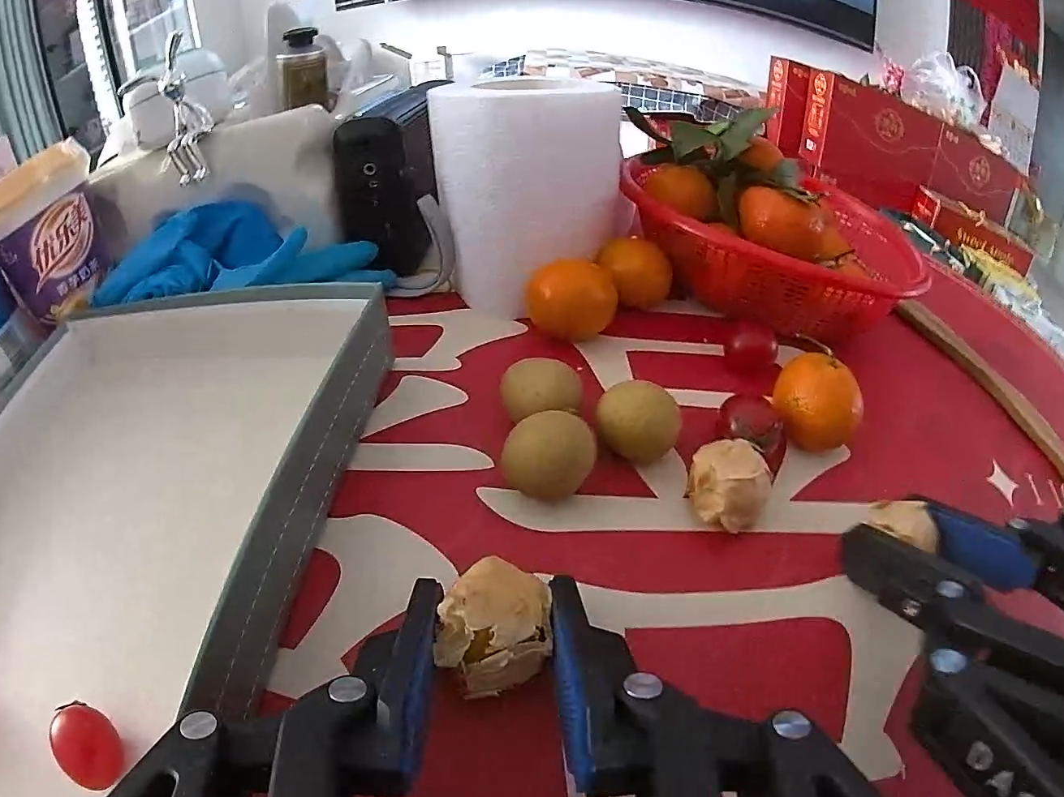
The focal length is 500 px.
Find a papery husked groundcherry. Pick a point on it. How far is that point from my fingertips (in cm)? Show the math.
Where the fingertips would meet: at (491, 598), depth ≈ 13.1 cm
Papery husked groundcherry: at (493, 632), depth ≈ 9.8 cm
Ahead = object depth - fingertip depth = 9.8 - 13.1 = -3.3 cm
Right of the fingertips ≈ 0.1 cm
Down from the fingertips ≈ -0.1 cm
Distance = √(ahead² + right² + down²) = √((-3.3)² + 0.1² + (-0.1)²) = 3.3 cm
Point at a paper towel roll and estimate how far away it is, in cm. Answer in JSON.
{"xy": [523, 182], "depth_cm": 16.6}
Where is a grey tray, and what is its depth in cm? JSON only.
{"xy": [308, 434], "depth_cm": 12.8}
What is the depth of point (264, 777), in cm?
6.4
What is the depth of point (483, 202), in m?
0.17
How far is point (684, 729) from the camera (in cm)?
6.5
